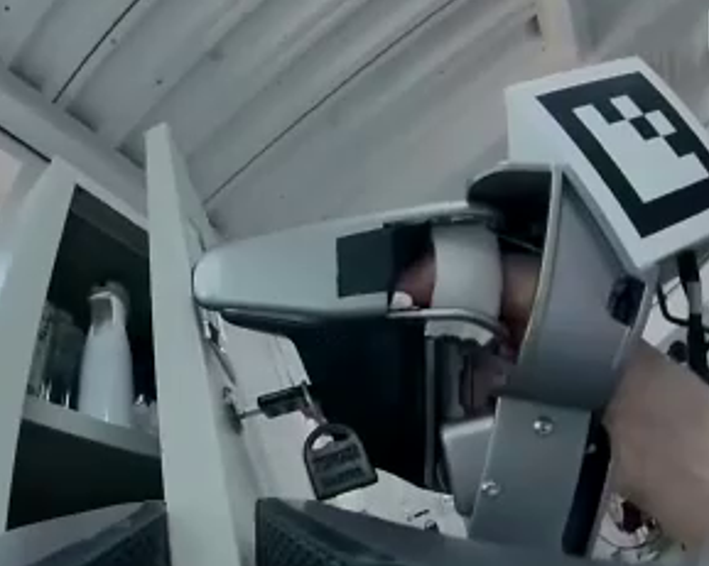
The depth of the white bottle located at (106, 349) is 0.295m.
From where the picture was taken, the surface at (325, 180) is about 1.692m away.
Looking at the surface at (74, 67) and the surface at (244, 42), the camera sits closer to the surface at (74, 67).
The distance from the surface at (74, 67) to the white bottle located at (106, 349) is 1.204m.
The surface at (40, 469) has a depth from the camera of 0.188m.
The distance between the camera and the surface at (288, 86) comes out to 1.339m.
The image puts the surface at (175, 64) at a depth of 1.089m.
